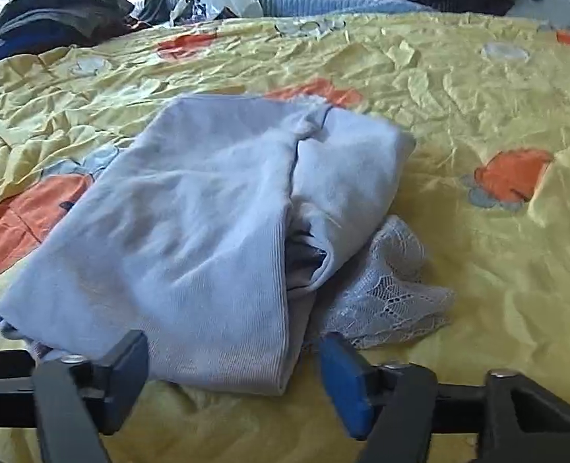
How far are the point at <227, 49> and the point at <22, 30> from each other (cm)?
Approximately 43.1 cm.

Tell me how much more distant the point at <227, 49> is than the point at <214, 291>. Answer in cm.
Approximately 42.9 cm.

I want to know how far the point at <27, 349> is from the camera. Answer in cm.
Approximately 21.6 cm.

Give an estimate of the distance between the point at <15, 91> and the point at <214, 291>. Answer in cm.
Approximately 58.5 cm.

